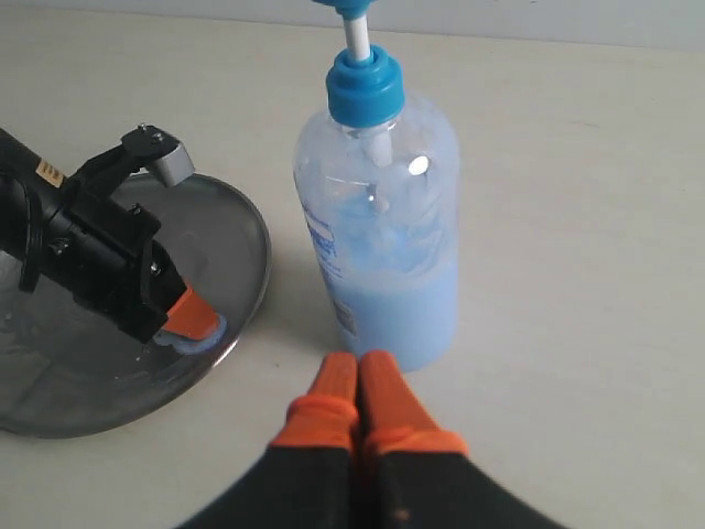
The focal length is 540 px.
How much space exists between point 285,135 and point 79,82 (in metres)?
0.310

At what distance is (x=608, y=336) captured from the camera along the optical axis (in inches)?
14.94

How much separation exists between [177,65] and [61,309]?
0.358 metres

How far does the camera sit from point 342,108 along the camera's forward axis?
24.3 cm

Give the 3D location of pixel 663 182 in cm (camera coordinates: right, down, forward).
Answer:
(26.2, -5.1, 45.9)

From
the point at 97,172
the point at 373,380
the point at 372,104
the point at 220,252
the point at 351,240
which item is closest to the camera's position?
the point at 373,380

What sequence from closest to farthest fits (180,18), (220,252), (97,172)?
(97,172) < (220,252) < (180,18)

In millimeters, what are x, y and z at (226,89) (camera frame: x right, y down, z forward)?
(-146, -180, 638)

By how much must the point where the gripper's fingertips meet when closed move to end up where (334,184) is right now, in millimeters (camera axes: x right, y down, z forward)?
(-10, -62, 138)

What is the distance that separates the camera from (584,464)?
330 millimetres

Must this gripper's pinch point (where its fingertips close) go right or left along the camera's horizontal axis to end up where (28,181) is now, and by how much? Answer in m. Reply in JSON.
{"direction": "left", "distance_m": 0.173}

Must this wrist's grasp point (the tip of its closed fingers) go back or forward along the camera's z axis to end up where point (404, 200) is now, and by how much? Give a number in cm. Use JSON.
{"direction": "forward", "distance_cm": 13.8}

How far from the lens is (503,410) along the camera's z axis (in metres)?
0.358

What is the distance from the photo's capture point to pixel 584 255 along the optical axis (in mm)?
424

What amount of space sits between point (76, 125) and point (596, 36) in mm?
587

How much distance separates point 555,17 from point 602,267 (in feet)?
1.025

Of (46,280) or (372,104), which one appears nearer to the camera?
(372,104)

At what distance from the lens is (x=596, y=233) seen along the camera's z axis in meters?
0.436

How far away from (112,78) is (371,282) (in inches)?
21.51

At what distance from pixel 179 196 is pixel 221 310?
0.143 meters

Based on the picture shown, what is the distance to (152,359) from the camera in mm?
417

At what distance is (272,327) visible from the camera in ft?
1.388

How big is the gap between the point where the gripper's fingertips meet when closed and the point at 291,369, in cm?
28.8

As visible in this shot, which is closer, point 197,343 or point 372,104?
point 372,104

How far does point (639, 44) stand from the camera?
57.7 cm

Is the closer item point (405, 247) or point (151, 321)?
point (405, 247)

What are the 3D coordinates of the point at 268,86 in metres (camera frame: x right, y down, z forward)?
(-0.096, -0.182, 0.632)
